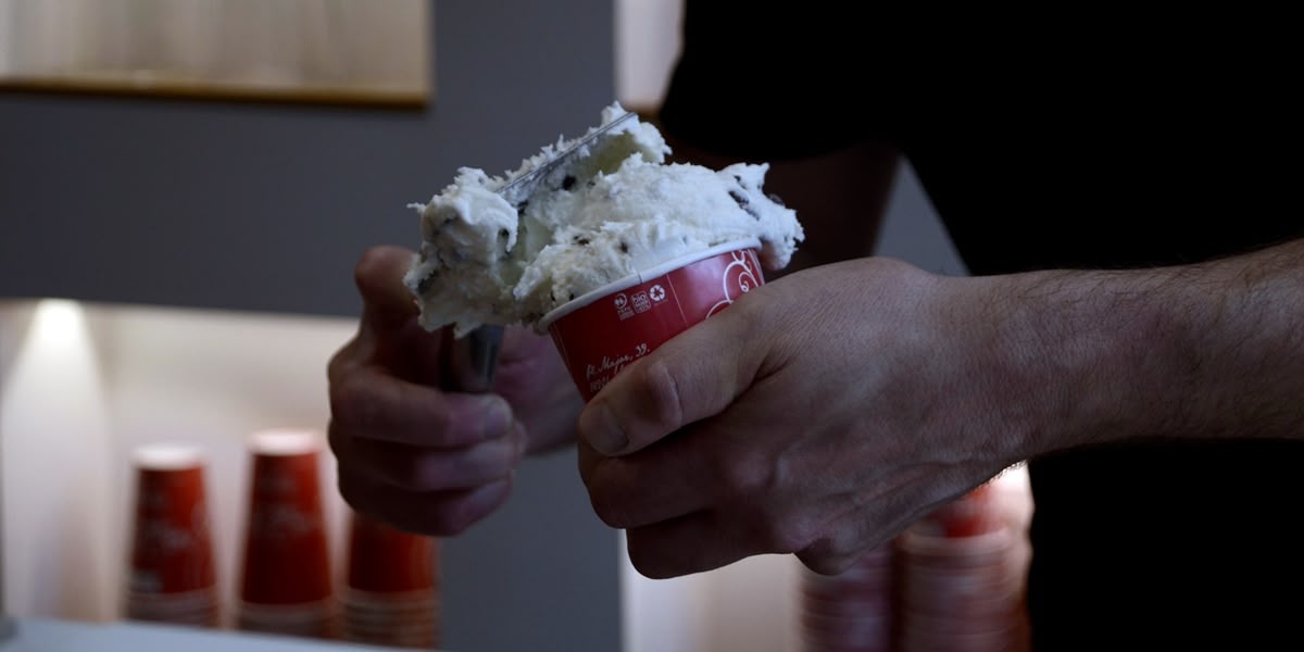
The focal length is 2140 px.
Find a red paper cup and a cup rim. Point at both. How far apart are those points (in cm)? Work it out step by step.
Red paper cup: pixel (647, 309), depth ≈ 74.6 cm
Cup rim: pixel (643, 276), depth ≈ 74.3 cm
Difference in the image plane ≈ 1.1 cm
Depth difference = 74.6 - 74.3 = 0.3 cm
Straight-line distance = √(difference in the image plane² + depth difference²) = √(1.1² + 0.3²) = 1.1 cm
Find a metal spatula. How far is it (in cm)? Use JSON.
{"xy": [489, 337], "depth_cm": 88.3}
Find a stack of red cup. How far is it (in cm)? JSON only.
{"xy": [286, 539], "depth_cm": 161.9}
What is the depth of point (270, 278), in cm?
157.3
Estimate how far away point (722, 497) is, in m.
0.762
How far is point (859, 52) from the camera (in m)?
1.062
